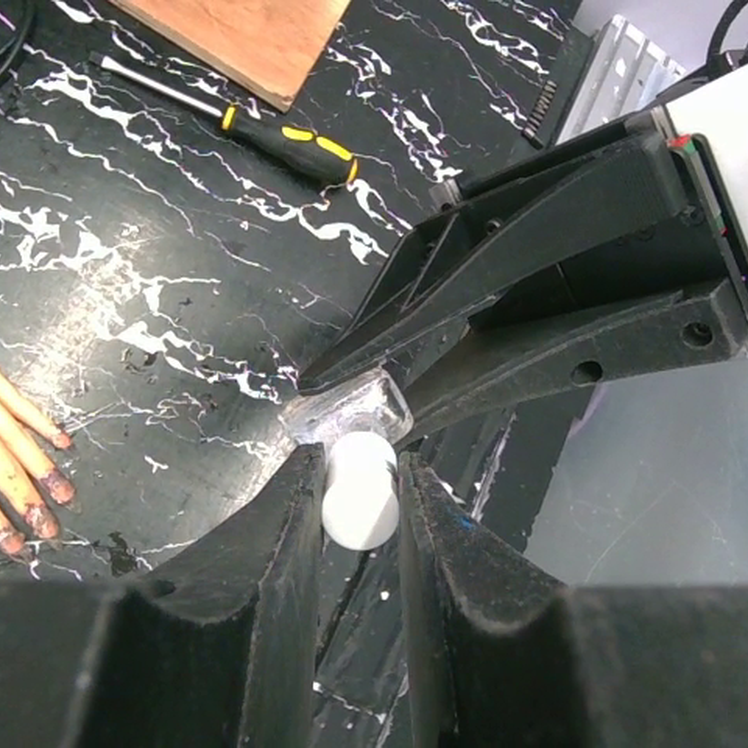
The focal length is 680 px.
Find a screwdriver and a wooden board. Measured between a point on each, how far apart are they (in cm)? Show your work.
Screwdriver: at (306, 148), depth ~ 49.6 cm
Wooden board: at (256, 38), depth ~ 51.2 cm
Difference in the image plane ~ 9.9 cm
Depth difference = 51.2 - 49.6 = 1.6 cm
Distance = sqrt(difference in the image plane**2 + depth difference**2) = sqrt(9.9**2 + 1.6**2) = 10.0 cm
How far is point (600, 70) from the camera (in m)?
0.672
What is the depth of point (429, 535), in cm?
9.4
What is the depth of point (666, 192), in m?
0.174
